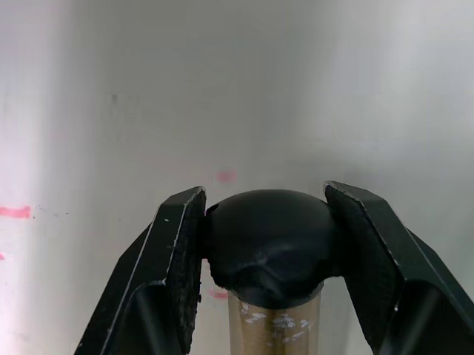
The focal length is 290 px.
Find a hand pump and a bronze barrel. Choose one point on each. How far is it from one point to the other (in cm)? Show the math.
Hand pump: at (266, 248), depth ≈ 6.9 cm
Bronze barrel: at (276, 330), depth ≈ 7.5 cm
Gap in the image plane ≈ 2.3 cm
Depth gap = 7.5 - 6.9 = 0.6 cm
Total distance = √(gap in the image plane² + depth gap²) = √(2.3² + 0.6²) = 2.4 cm
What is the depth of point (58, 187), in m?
0.133
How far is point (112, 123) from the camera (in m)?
0.128
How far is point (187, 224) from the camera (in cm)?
7.4
